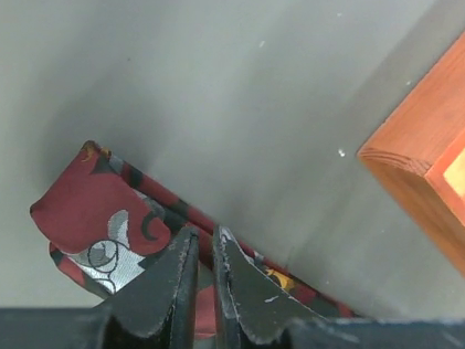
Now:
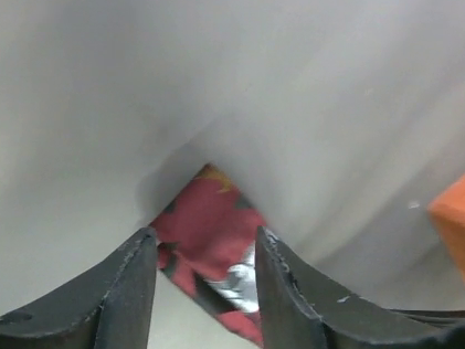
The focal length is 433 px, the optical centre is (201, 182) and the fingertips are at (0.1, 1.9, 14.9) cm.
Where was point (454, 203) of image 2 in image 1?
[380, 145]
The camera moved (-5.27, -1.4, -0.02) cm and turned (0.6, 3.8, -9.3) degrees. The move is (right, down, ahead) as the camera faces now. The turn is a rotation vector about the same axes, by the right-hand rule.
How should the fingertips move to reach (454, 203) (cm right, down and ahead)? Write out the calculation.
In image 1: (380, 145)
Lens distortion: small
Corrected for the turn = (380, 145) rotated by (-0.6, -3.8, 9.3) degrees = (350, 177)
Shift in x = 350 − 454 = -104 px
Pixels from centre = 350 − 201 = 149 px
Depth = (focal length × move right − pixels from centre × move ahead) / shift = (433 × (-5.27) − 149 × (-0.02)) / (-104) = (-2281.91 − (-2.98)) / (-104) = -2278.93 / (-104) = 21.9 cm
Right of the camera ≈ 13.0 cm
Down from the camera ≈ 1.1 cm
Offset = (right, down, depth) − fingertips = (13.0, 1.1, 21.9) − (0.1, 1.9, 14.9) = (12.9, -0.8, 7.0) cm
Would the fingertips close on that exact spot? no
